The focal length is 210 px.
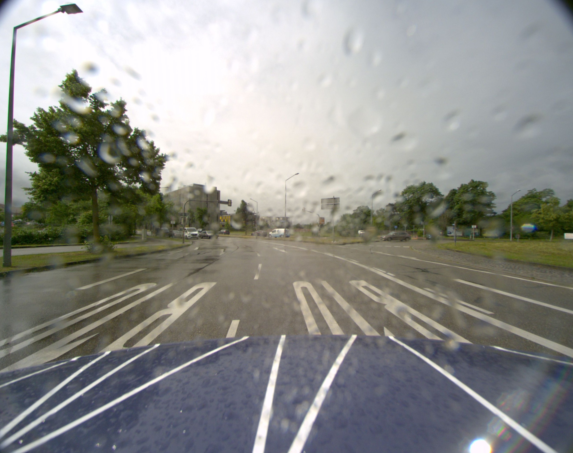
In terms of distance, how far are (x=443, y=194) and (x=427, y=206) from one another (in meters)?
7.68

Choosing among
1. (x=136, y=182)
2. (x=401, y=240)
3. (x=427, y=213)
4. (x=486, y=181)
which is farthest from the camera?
(x=427, y=213)

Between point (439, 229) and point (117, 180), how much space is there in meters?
73.9

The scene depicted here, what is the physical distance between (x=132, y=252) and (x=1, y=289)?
8.84 m

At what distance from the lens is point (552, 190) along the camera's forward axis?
212ft

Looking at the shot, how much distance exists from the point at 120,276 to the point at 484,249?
21.1m

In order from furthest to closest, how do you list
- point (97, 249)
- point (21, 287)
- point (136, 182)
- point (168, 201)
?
1. point (168, 201)
2. point (136, 182)
3. point (97, 249)
4. point (21, 287)

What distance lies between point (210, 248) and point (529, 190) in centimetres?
9713

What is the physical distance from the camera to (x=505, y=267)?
8.65 meters

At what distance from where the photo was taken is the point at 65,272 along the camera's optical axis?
837 cm

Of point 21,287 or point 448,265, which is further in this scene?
point 448,265

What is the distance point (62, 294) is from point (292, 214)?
30665 mm

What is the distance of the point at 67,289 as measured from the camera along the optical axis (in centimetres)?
598

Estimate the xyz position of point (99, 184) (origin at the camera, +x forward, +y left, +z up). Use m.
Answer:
(12.40, 11.18, 2.46)

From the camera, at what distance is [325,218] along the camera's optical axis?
47404 mm

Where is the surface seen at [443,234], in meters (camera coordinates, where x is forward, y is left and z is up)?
(60.38, -44.66, -2.28)

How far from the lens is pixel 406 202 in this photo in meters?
78.0

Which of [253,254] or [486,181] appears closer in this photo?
[253,254]

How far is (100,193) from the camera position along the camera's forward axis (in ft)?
51.2

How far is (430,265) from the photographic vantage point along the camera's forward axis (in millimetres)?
9165

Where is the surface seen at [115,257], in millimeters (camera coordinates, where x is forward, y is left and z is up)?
(11766, 9745, -1777)

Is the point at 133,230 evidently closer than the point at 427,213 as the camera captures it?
Yes

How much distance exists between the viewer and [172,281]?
6749 mm
